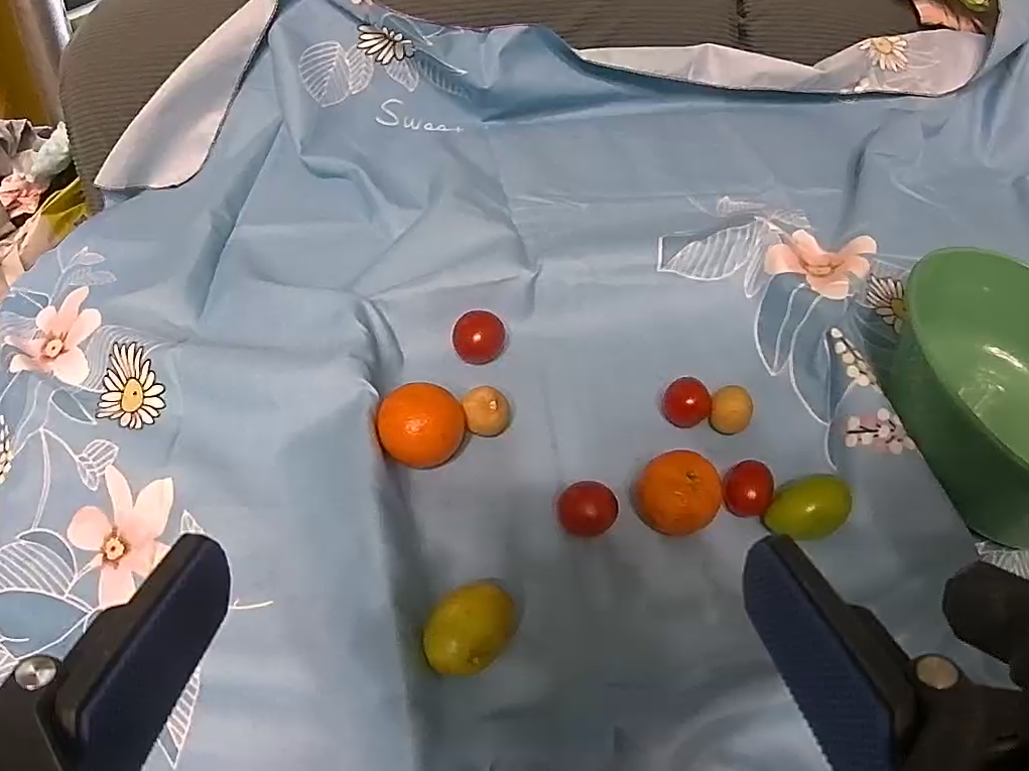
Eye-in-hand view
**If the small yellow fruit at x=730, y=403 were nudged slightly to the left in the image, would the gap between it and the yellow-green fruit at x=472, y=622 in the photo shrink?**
yes

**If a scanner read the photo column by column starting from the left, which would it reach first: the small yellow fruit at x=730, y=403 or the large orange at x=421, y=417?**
the large orange

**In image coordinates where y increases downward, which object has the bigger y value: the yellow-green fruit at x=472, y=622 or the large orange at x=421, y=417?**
the yellow-green fruit

